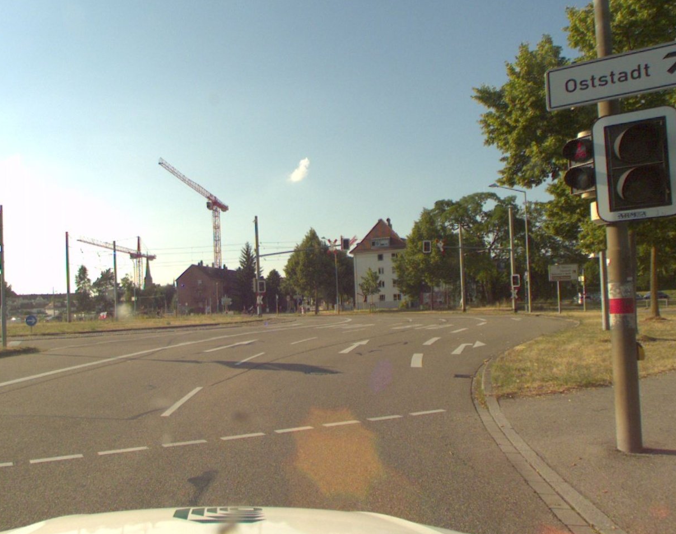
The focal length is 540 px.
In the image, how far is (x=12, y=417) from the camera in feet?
21.8

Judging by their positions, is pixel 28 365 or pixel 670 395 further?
pixel 28 365

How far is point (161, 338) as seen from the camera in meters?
23.2

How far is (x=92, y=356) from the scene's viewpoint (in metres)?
15.5

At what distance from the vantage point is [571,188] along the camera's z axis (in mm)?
6197

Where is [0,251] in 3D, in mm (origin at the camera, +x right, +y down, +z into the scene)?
(-11630, -590, 16703)

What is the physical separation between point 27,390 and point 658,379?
10.7m

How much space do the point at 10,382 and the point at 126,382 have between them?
8.20ft

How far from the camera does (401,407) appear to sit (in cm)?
804

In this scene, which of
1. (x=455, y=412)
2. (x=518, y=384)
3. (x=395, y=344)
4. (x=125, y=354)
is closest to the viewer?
(x=455, y=412)

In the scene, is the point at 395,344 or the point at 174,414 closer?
the point at 174,414

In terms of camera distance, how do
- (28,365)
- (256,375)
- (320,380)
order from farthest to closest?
(28,365) → (256,375) → (320,380)

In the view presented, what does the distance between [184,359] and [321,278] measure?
60.6 meters

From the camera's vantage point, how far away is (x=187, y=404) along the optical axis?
308 inches

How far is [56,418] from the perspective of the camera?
21.8 feet

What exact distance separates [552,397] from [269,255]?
38.6 meters

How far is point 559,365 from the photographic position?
38.2ft

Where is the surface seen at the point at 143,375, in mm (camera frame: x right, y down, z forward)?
(-4286, 2351, 11201)

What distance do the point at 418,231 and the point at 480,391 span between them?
56.5 metres

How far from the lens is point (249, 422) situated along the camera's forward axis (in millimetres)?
6852

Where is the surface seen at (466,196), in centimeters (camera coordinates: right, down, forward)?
(1391, -797, 6968)

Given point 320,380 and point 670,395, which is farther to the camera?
point 320,380

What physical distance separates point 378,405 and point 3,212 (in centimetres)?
1556
